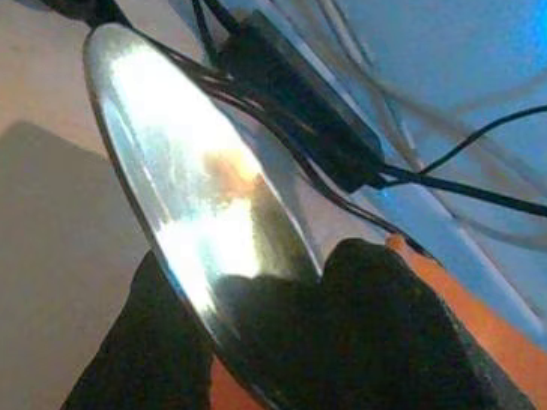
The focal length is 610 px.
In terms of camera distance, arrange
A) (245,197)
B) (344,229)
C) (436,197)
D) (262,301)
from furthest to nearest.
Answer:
(436,197), (344,229), (245,197), (262,301)

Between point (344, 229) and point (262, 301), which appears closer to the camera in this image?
point (262, 301)

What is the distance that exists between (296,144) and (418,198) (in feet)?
0.412

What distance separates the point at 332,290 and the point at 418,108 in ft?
1.187

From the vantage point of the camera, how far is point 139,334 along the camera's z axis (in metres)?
0.072

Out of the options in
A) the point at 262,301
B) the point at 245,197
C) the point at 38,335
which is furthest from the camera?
the point at 38,335

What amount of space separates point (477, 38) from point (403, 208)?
4.95 inches

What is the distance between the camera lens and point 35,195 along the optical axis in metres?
0.178

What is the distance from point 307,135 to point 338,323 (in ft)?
1.031

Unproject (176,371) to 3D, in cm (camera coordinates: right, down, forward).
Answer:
(-1.1, 1.9, 7.0)

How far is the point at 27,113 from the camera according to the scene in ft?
0.659

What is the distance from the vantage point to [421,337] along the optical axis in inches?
2.86

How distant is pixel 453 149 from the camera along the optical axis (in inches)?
17.05

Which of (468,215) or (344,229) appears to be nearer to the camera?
(344,229)

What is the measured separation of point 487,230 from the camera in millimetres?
464

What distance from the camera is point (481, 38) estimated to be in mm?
407

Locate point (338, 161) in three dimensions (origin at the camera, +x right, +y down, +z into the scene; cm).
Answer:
(4.2, -2.8, 40.9)

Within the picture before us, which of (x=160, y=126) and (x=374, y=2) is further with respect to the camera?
(x=374, y=2)

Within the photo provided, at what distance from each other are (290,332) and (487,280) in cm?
41.4

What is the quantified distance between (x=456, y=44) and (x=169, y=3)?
0.188 metres

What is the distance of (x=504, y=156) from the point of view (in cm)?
42.8

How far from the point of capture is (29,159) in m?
0.187

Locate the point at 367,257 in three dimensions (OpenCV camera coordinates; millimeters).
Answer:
(13, 8, 88)
